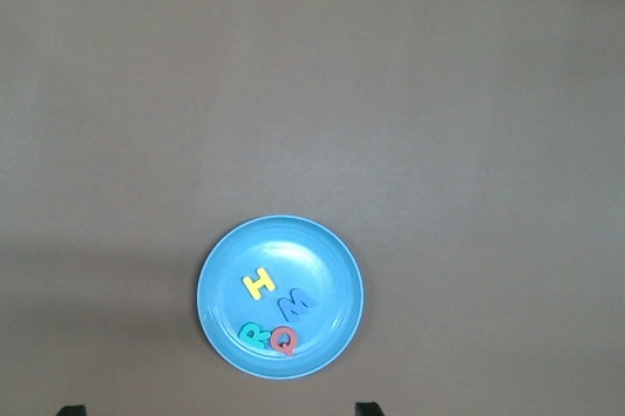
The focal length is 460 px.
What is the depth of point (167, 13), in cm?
54.2
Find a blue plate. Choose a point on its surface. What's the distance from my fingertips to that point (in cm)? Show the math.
Where the fingertips would meet: at (222, 409), depth ≈ 16.4 cm
Blue plate: at (279, 284), depth ≈ 55.2 cm
Forward = object depth - fingertip depth = 55.2 - 16.4 = 38.8 cm
Right of the fingertips ≈ 4.4 cm
Down from the fingertips ≈ -1.1 cm
Distance = √(forward² + right² + down²) = √(38.8² + 4.4² + (-1.1)²) = 39.1 cm
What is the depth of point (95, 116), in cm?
54.7
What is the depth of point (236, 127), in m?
0.55
